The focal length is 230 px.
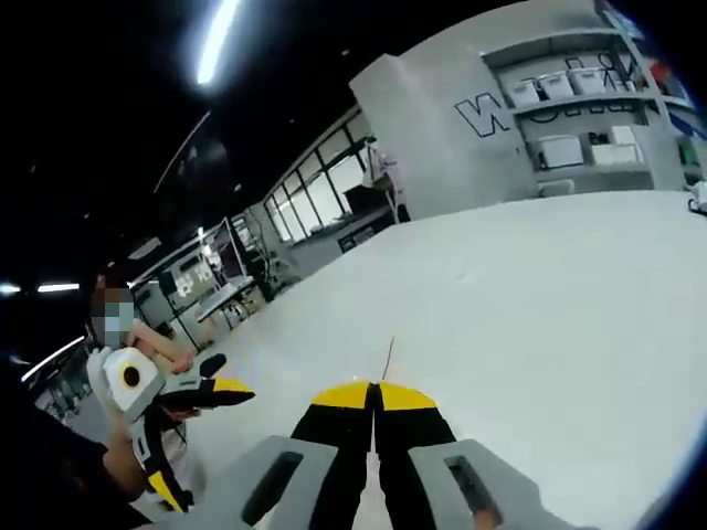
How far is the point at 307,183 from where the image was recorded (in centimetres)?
456.6

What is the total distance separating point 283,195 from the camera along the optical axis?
16.631ft

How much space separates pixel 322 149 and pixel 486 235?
4.242 metres

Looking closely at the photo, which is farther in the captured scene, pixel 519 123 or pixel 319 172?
pixel 319 172

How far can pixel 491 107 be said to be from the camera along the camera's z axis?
1807mm

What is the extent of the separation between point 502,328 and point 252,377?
0.457 meters

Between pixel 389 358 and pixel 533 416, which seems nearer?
pixel 533 416

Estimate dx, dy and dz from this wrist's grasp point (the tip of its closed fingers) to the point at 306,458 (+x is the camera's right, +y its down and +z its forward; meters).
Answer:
(-0.029, -0.003, -0.078)

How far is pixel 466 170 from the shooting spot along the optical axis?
7.400ft

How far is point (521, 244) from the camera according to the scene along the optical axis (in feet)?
1.470

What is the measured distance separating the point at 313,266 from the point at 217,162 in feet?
8.066

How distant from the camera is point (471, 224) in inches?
29.61

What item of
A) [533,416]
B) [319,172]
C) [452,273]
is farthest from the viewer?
[319,172]

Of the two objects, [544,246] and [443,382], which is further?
[544,246]

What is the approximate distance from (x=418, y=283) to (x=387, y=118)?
272.9 centimetres

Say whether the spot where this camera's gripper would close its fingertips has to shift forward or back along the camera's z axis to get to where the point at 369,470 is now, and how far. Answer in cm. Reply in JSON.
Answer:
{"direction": "forward", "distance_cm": 3.3}

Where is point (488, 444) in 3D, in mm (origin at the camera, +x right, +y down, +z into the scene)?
(105, 146, 140)

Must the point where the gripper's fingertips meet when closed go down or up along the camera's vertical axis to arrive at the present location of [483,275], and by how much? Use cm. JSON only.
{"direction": "up", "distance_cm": 5.5}

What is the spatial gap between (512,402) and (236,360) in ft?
1.941

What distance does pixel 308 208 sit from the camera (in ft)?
15.940

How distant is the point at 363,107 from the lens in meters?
2.464

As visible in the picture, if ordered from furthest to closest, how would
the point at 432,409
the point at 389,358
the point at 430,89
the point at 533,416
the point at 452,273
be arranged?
the point at 430,89
the point at 452,273
the point at 389,358
the point at 533,416
the point at 432,409

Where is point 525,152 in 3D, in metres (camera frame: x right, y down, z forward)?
(1.684, -1.304, 1.798)

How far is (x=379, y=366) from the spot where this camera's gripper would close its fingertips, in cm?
19.5

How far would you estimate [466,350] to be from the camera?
264 millimetres

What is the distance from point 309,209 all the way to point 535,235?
16.016 feet

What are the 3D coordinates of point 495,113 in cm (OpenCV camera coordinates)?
(142.0, -179.5, 181.3)
